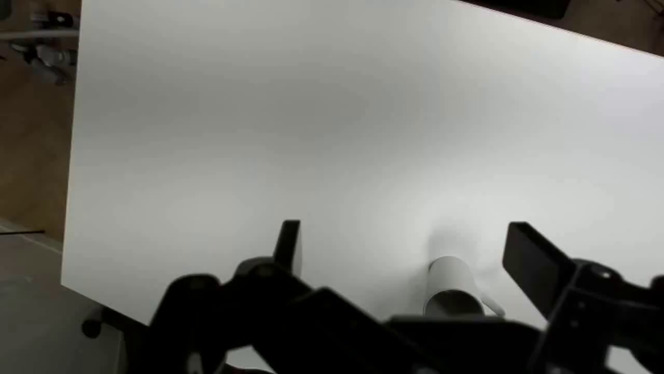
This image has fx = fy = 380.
Question: Find the depth of the mug located at column 450, row 276. In millimeters, please. Roughly is fine. Tell me briefly.
Answer: In this image, the depth of the mug located at column 450, row 276 is roughly 558mm.

Question: What's the camera depth reading for the point at column 554, row 326? In millimeters, please. Roughly is fine. Tell me briefly.
Answer: The depth of the point at column 554, row 326 is 86mm.

Question: What's the range from the camera to the point at column 513, row 138? In millimeters, please. Roughly is fine. Tell me briefly.
Answer: From the lens, the point at column 513, row 138 is about 572mm away.

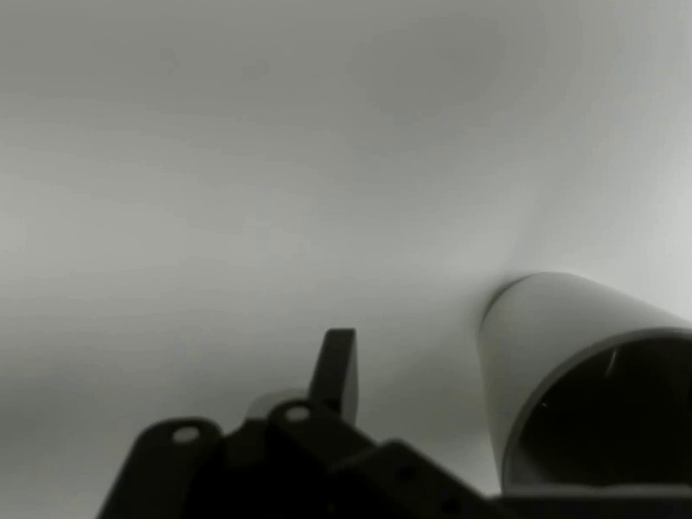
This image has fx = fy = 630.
Question: Find the depth of the mug located at column 545, row 317. In millimeters, please. Roughly is fine. Tell me briefly.
Answer: In this image, the depth of the mug located at column 545, row 317 is roughly 219mm.

Question: What's the camera depth reading for the point at column 340, row 414? In millimeters, please. Roughly is fine. Tell me briefly.
Answer: The depth of the point at column 340, row 414 is 126mm.

Question: What's the range from the camera to the point at column 380, row 474? In millimeters, please. Roughly is fine. Tell me briefly.
Answer: From the lens, the point at column 380, row 474 is about 90mm away.

